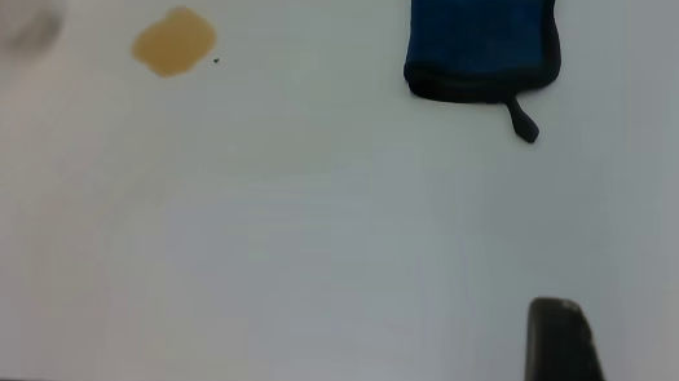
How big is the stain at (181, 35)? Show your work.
Physical span ≈ 5.7 cm
Edge pixels: (148, 66), (202, 18)
Apparent span = √((202 - 148)² + (66 - 18)²) = 72 px
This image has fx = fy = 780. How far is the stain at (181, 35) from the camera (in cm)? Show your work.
Distance from the camera = focal length × physical span / apparent span = 780 × 5.7 / 72 = 61.8 cm
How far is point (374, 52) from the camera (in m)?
0.591
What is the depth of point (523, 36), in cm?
57.7
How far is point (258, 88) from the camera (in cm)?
57.6
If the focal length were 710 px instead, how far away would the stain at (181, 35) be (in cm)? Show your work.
Distance from the camera = focal length × physical span / apparent span = 710 × 5.7 / 72 = 56.2 cm
